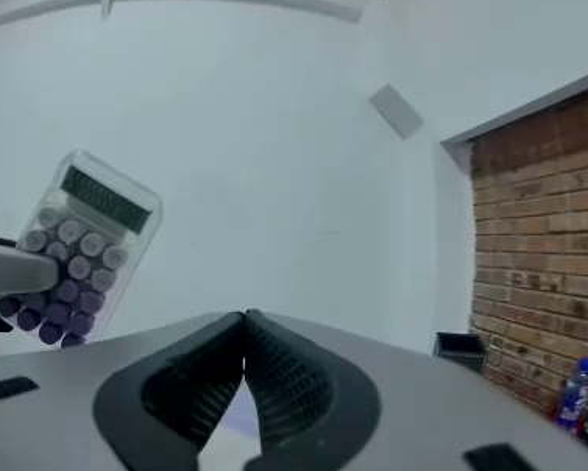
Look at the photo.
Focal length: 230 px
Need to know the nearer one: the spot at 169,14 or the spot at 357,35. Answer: The spot at 169,14
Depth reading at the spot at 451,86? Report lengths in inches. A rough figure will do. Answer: 32 inches
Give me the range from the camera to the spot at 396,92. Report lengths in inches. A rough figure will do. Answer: 35 inches
